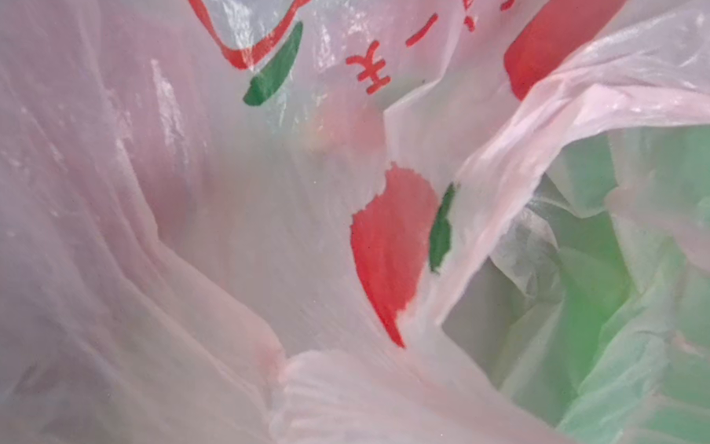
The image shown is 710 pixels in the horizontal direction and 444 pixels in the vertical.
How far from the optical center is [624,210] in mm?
254

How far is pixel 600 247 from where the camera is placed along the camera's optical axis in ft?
0.909

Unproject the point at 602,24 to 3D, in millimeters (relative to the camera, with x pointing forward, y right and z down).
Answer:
(165, 62, -48)

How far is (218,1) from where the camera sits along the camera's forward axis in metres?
0.180

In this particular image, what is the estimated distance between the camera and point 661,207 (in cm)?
23.4

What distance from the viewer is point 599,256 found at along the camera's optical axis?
0.893 ft

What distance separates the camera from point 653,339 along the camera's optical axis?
0.237 meters

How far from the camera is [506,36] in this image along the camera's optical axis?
6.89 inches

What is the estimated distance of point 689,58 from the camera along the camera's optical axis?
170 mm

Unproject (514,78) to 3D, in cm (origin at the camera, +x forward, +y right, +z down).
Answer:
(16.8, 4.2, -3.7)

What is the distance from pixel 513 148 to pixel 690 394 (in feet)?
0.416

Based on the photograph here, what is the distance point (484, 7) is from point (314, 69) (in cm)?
5.5

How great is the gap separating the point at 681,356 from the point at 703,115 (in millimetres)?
93

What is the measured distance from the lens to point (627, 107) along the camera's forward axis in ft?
0.557

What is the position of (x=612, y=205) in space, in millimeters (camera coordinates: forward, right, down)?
(258, 104, -4)
